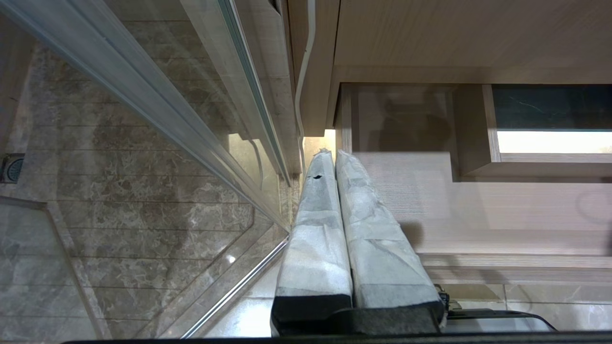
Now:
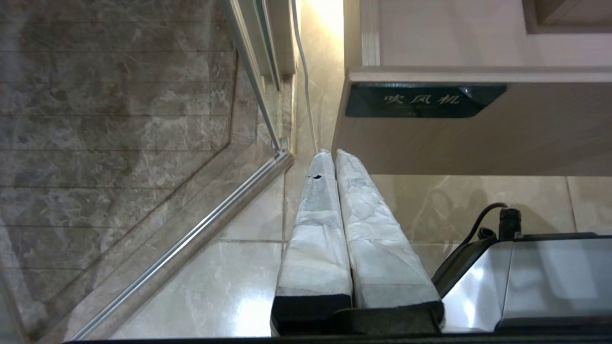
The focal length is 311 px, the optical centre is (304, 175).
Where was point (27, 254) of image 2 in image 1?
[109, 308]
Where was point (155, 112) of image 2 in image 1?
[197, 199]
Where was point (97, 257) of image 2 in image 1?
[159, 310]
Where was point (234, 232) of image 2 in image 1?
[257, 291]
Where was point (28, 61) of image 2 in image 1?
[101, 158]
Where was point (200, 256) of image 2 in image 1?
[233, 309]
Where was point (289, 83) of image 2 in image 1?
[297, 180]
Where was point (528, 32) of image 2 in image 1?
[453, 180]
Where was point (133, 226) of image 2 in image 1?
[184, 288]
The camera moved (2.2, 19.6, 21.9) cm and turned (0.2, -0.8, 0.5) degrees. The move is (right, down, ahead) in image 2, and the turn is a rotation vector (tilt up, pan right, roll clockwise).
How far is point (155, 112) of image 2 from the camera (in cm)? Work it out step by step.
Match in image 1: (197, 199)
Lens distortion: small
Without the rotation = (197, 199) rotated by (-0.2, 0.8, -0.5) degrees = (202, 201)
Parallax in y = 201 - 112 = 89 px
Pixels from centre = 201 - 175 = 26 px
Depth = (focal length * move down - pixels from centre * move ahead) / parallax = (311 * 19.6 - 26 * 21.9) / 89 = (6095.6 - 569.4) / 89 = 5526.2 / 89 = 62.1 cm
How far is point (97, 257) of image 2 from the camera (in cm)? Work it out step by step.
Match in image 1: (159, 310)
Lens distortion: small
Without the rotation = (159, 310) rotated by (-0.2, 0.8, -0.5) degrees = (165, 312)
Parallax in x = 165 - 97 = 68 px
Pixels from centre = 165 - 304 = -139 px
Depth = (focal length * move right - pixels from centre * move ahead) / parallax = (311 * 2.2 - (-139) * 21.9) / 68 = (684.2 - (-3044.1)) / 68 = 3728.3 / 68 = 54.8 cm
